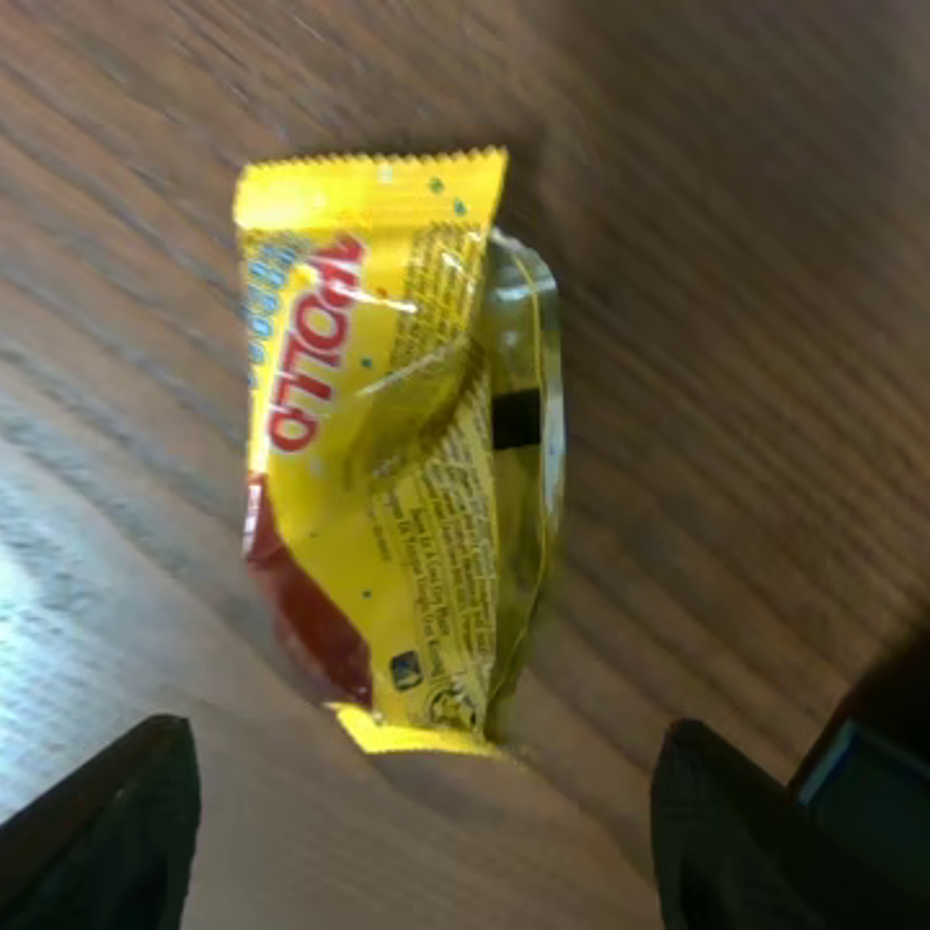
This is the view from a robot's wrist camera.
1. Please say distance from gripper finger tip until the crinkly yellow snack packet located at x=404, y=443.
0.054 metres
